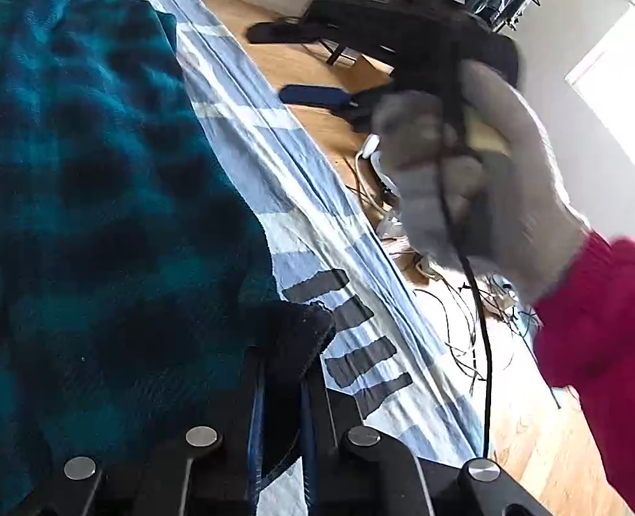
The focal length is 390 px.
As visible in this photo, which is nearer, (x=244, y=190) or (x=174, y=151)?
(x=174, y=151)

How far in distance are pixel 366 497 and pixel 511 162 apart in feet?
0.59

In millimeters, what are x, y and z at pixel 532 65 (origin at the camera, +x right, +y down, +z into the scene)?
(1705, -1475, 2449)

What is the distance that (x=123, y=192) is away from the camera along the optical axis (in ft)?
0.65

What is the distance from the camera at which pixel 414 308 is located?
1.136 ft

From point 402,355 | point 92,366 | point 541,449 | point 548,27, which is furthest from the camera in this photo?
point 548,27

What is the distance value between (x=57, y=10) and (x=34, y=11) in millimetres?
29

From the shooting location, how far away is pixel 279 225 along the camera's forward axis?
0.981ft

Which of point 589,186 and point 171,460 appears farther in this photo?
point 589,186

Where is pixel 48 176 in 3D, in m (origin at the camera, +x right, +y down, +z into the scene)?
(-0.153, -0.048, 0.182)

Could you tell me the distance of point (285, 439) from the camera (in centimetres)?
10.2

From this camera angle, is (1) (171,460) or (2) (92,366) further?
(2) (92,366)

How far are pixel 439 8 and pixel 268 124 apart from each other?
23.0 cm

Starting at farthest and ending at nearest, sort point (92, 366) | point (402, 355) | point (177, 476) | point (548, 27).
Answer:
1. point (548, 27)
2. point (402, 355)
3. point (92, 366)
4. point (177, 476)

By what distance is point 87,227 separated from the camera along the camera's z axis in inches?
7.05

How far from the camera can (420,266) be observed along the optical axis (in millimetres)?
995

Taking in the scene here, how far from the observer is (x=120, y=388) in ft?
0.48

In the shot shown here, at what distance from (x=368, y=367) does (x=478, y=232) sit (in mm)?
127

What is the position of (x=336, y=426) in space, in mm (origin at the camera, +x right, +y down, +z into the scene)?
(5, 37, 80)

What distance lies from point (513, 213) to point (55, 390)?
0.23 m

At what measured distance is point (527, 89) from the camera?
253.5 centimetres

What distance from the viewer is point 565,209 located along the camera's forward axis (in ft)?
0.58

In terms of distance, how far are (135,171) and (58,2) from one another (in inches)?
9.60
